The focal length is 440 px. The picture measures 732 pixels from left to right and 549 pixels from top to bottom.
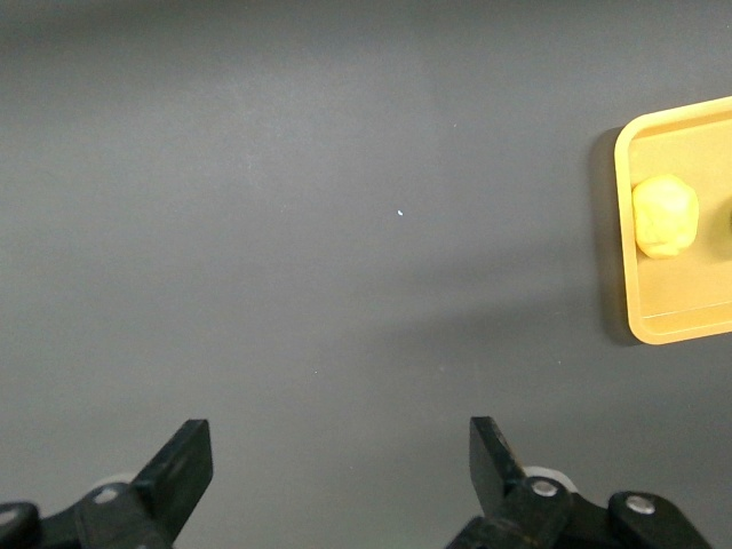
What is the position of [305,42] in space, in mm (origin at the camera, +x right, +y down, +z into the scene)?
(-70, -259, 483)

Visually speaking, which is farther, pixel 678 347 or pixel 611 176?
pixel 678 347

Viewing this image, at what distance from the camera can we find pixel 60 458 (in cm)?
59.2

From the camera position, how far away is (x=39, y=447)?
589 millimetres

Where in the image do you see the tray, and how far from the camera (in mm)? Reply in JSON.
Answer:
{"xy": [626, 229], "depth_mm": 491}

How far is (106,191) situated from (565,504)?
570 millimetres

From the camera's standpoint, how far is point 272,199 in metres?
0.518

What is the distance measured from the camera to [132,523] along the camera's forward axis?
0.091 metres

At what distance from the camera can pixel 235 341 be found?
554 millimetres

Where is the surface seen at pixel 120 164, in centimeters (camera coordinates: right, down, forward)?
(-29.0, -13.4, 51.2)

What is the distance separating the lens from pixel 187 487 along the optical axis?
13.1 centimetres

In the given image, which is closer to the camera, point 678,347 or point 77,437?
point 678,347

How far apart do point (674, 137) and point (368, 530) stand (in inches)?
24.43

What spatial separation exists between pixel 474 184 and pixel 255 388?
1.210 feet

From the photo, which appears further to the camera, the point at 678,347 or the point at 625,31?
the point at 678,347

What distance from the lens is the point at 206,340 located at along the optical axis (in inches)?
21.83

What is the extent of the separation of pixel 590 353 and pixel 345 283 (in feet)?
1.042

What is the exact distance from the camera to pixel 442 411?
569mm
